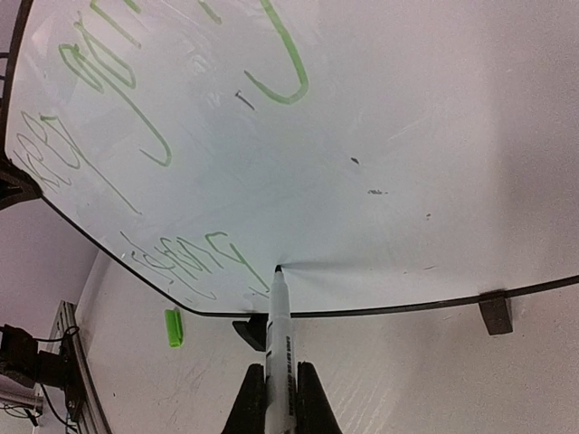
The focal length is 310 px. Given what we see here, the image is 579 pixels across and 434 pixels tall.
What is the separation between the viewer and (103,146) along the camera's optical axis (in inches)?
4.49

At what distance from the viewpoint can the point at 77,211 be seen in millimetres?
176

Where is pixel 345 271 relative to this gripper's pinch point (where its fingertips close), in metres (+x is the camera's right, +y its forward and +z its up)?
(0.025, 0.040, 0.027)

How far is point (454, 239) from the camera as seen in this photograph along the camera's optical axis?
9.9cm

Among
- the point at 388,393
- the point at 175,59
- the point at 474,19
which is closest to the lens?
the point at 474,19

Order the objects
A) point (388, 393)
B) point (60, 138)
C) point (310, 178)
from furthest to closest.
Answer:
point (388, 393) → point (60, 138) → point (310, 178)

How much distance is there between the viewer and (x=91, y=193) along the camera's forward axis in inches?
5.87

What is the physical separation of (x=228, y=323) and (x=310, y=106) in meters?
0.219

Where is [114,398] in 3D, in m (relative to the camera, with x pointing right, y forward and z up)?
(-0.227, 0.330, -0.244)

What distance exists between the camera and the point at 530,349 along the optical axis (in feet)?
0.364

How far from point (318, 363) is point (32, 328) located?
714 millimetres

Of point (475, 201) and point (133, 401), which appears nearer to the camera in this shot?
point (475, 201)

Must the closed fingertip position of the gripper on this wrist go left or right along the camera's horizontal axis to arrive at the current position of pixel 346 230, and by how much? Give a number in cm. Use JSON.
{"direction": "right", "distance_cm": 2.1}

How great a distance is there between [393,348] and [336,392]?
0.151 ft

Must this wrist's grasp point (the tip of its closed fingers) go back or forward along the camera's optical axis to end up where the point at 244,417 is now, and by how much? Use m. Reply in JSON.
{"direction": "back", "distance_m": 0.028}

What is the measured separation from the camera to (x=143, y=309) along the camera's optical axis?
0.360 metres

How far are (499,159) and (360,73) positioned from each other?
1.76 inches

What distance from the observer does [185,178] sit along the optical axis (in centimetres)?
11.6

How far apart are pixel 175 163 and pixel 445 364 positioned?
0.162 m

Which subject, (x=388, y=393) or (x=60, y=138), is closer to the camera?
(x=60, y=138)

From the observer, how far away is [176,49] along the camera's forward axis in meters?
0.072

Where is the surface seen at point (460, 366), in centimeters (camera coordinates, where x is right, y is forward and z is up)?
(9.2, 13.2, -7.8)

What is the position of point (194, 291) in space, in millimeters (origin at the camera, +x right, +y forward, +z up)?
(-63, 215, -53)

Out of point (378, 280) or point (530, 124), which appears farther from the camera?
point (378, 280)

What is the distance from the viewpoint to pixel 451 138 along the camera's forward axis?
7.1cm

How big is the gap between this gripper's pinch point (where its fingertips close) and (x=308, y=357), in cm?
10.8

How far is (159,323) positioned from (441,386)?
29.4 centimetres
